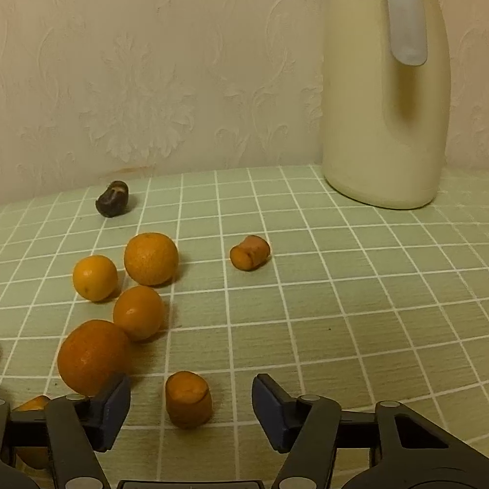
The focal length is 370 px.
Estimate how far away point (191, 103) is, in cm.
38.4
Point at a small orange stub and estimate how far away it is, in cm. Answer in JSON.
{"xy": [249, 254], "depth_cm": 25.8}
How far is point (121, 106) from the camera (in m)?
0.385
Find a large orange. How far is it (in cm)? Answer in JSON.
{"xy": [95, 351], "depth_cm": 18.3}
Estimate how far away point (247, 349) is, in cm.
21.5
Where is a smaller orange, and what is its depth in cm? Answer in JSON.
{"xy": [95, 276], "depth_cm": 24.7}
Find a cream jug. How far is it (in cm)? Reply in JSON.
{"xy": [387, 74], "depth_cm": 23.0}
